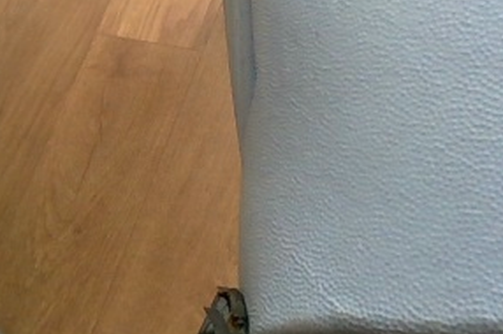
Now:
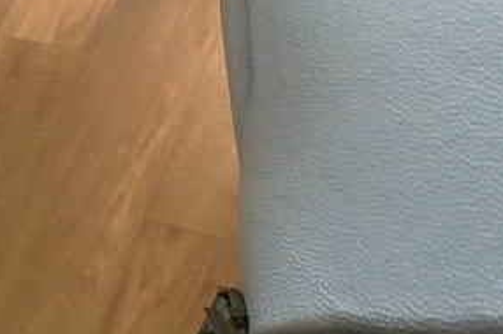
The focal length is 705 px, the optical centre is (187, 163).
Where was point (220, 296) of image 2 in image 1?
on the gripper
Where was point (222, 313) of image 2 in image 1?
on the gripper
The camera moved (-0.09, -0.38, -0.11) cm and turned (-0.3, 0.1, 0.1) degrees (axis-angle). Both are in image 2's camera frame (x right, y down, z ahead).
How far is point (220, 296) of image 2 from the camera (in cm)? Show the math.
Match in image 1: it moves with the camera, so can't triangulate
Estimated depth ≈ 8.2 cm
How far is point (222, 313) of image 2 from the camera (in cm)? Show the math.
Match in image 1: it moves with the camera, so can't triangulate
Estimated depth ≈ 7.9 cm
